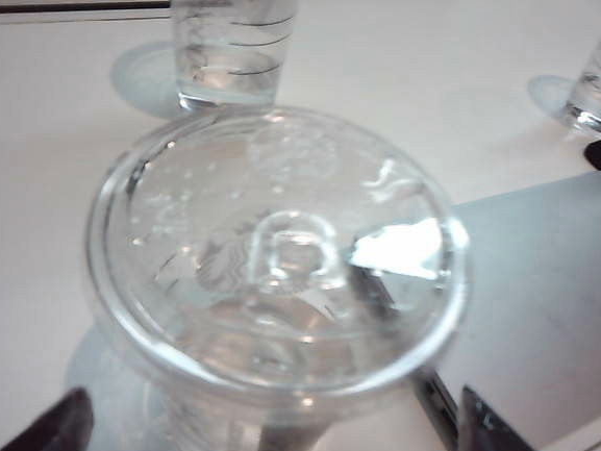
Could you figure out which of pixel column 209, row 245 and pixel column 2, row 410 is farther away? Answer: pixel column 2, row 410
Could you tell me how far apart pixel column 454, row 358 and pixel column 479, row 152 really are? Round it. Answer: 8 inches
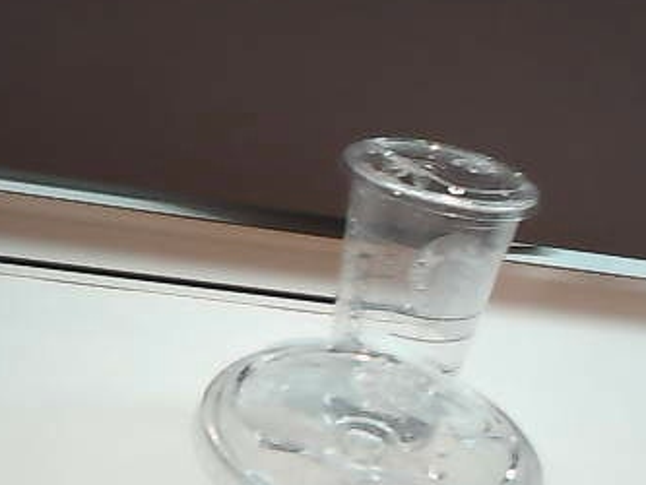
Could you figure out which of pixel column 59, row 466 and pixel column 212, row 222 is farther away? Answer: pixel column 212, row 222
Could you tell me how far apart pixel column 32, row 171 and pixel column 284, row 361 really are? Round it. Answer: 19 inches
